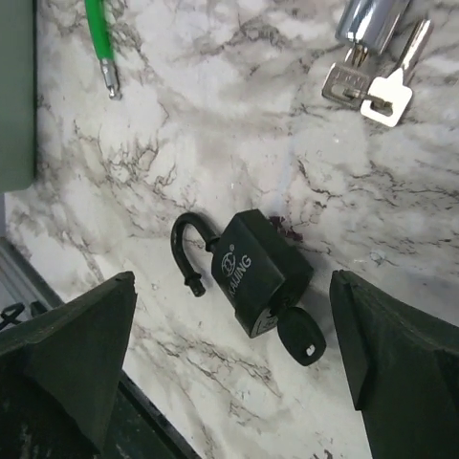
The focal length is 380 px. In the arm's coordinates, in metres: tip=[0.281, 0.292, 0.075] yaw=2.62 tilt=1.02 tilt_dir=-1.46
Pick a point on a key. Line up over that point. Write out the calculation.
Key: at (392, 90)
Going straight down, the gripper lands at: (299, 265)
Gap right in the image ≈ 0.036 m
Gap up in the image ≈ 0.077 m
Image right, in the arm's axes = (cos(yaw), sin(yaw)) = (cos(2.62), sin(2.62)) = (-0.867, 0.498)
Image up, in the arm's axes = (-sin(yaw), cos(yaw)) = (-0.498, -0.867)
Move = gap right × image right + gap up × image up = 0.036 × (-0.867, 0.498) + 0.077 × (-0.498, -0.867) = (-0.070, -0.049) m
Goal = tip + move = (0.281, 0.292) + (-0.070, -0.049) = (0.211, 0.243) m
Distance to move = √((-0.070)² + (-0.049)²) = 0.085 m
Lined up before moving (within 0.02 m)? 0.085 ≥ 0.02, so no
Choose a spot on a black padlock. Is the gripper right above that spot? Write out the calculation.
Black padlock: at (262, 273)
Going straight down, the gripper lands at: (299, 265)
Gap right in the image ≈ -0.016 m
Gap up in the image ≈ -0.005 m
Image right, in the arm's axes = (cos(yaw), sin(yaw)) = (cos(2.62), sin(2.62)) = (-0.867, 0.498)
Image up, in the arm's axes = (-sin(yaw), cos(yaw)) = (-0.498, -0.867)
Move = gap right × image right + gap up × image up = -0.016 × (-0.867, 0.498) + (-0.005) × (-0.498, -0.867) = (0.016, -0.004) m
Goal = tip + move = (0.281, 0.292) + (0.016, -0.004) = (0.297, 0.288) m
Distance to move = √(0.016² + (-0.004)²) = 0.016 m
Lined up (within 0.02 m)? 0.016 < 0.02, so yes
